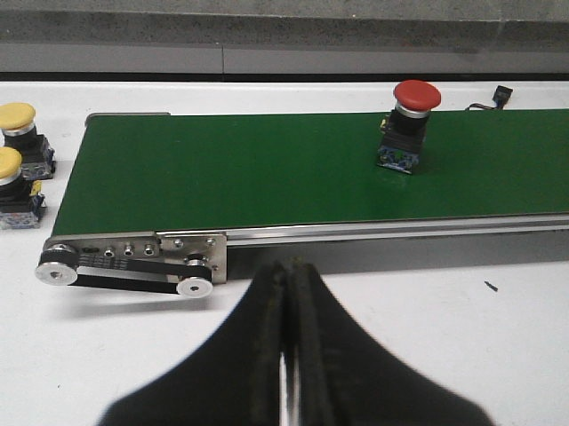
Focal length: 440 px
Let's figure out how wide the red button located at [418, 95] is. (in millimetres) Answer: 38 millimetres
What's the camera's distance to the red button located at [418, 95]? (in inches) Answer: 14.4 inches
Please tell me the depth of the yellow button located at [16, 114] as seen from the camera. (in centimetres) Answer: 41.5 centimetres
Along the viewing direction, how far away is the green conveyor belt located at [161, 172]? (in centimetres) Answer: 38.1 centimetres
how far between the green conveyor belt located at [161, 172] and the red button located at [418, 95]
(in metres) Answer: 0.228 metres
